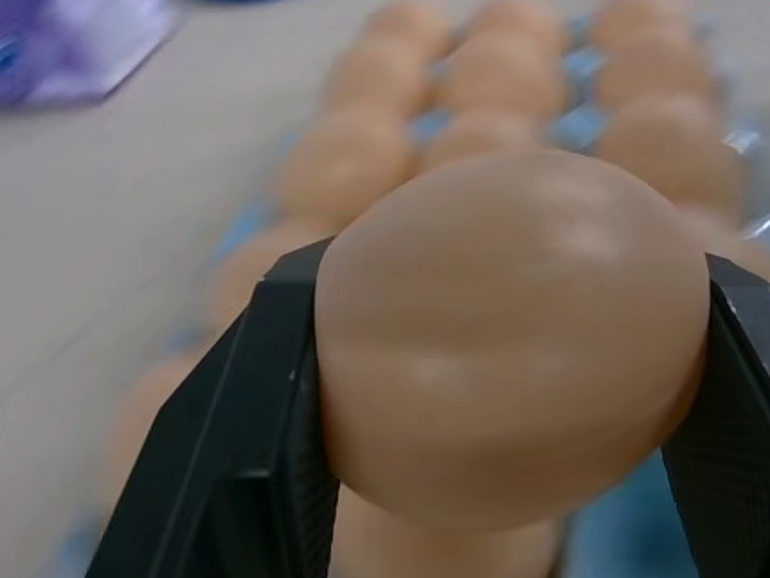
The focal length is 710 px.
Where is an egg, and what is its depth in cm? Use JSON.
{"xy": [511, 312], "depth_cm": 6.9}
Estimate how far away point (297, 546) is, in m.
0.064
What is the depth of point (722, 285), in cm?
7.7
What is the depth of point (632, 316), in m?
0.071
